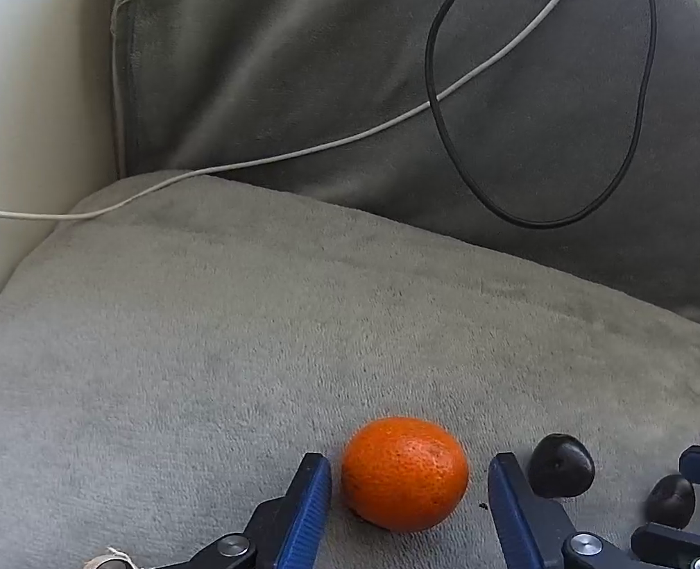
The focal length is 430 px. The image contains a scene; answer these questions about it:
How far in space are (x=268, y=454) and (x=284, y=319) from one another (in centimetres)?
5.6

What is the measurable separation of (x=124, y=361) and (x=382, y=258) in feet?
0.400

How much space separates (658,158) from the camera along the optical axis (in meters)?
0.188

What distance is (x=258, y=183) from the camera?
24.0 centimetres

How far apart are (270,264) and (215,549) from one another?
0.426 ft

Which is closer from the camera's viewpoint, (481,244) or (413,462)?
(413,462)

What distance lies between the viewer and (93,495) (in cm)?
10.2

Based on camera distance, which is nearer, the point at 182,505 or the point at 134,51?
the point at 182,505

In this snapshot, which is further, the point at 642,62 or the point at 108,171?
the point at 108,171

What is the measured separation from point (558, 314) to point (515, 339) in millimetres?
38

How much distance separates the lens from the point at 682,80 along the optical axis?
155 millimetres

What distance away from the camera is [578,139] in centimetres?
19.5

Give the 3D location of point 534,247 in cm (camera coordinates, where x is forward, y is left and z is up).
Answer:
(24.5, -11.2, 2.5)

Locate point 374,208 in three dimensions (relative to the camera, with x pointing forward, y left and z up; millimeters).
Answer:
(242, -14, 44)

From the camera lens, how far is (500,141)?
0.680 feet

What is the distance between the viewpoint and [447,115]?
8.05 inches

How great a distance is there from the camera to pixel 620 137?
0.615ft

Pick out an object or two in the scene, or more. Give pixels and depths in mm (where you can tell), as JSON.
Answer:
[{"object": "mandarin", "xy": [405, 472], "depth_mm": 100}, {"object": "black cable", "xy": [433, 100]}, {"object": "white cable", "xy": [279, 159]}, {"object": "grey seat cushion", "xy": [155, 336], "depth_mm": 149}, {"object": "darker back cushion", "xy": [348, 52], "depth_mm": 190}]
